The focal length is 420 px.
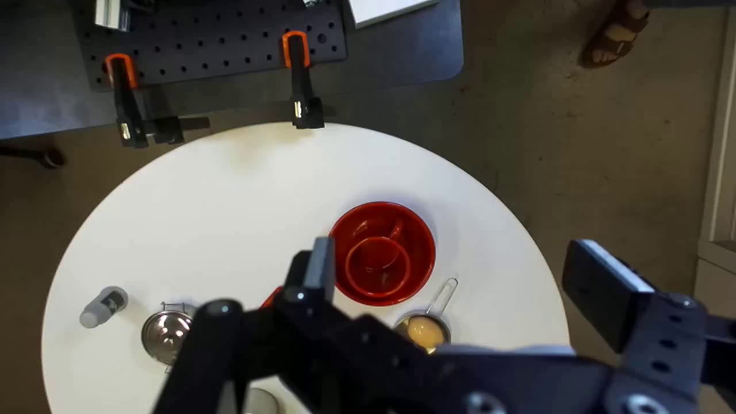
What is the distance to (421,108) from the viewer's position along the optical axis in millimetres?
1381

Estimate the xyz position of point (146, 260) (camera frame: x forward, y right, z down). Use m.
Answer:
(0.678, -0.359, 0.082)

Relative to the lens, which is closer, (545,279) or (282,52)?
(282,52)

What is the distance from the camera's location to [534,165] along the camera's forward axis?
1.423m

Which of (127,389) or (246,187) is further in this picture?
(127,389)

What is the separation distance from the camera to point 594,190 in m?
1.443

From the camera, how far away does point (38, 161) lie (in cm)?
140.3

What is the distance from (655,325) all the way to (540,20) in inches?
56.45

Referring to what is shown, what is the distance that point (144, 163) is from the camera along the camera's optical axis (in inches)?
56.93

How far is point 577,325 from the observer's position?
1.484m

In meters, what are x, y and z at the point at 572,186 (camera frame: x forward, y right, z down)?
(1.439, 0.692, -0.078)

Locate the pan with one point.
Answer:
[404,327]

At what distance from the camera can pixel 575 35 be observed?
4.338 feet

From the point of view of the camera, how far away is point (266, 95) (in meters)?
0.522

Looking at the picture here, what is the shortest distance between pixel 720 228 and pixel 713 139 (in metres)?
0.297

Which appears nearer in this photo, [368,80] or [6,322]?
[368,80]

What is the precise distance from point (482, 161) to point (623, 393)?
1.399 meters

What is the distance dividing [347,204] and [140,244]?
0.336 meters
